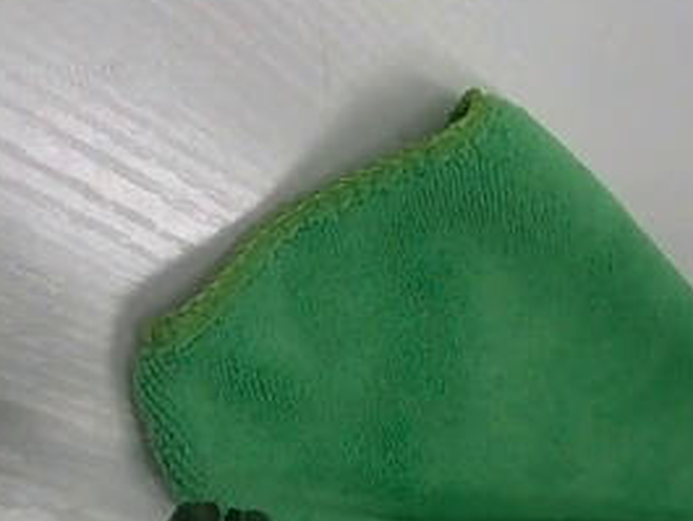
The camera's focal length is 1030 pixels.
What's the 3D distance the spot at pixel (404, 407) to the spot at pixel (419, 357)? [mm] Approx. 10 millimeters
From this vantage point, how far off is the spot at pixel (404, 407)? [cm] Approx. 19.7 centimeters
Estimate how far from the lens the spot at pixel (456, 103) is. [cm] Approx. 19.7 centimeters
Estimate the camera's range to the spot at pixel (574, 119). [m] Approx. 0.216 meters
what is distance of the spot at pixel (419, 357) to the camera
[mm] Approx. 197 millimeters
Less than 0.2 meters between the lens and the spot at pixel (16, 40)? Yes
